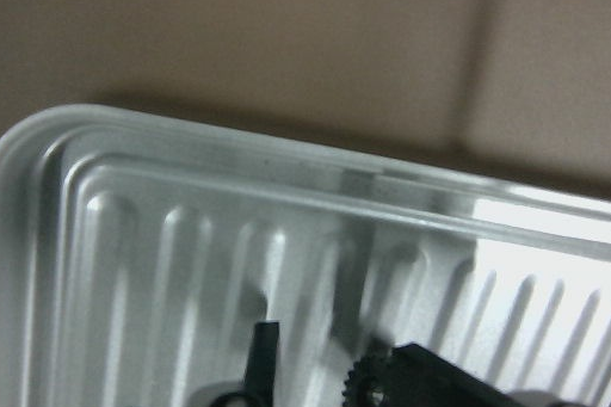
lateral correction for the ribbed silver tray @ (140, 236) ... Left.
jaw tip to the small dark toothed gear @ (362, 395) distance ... 1.2 cm.
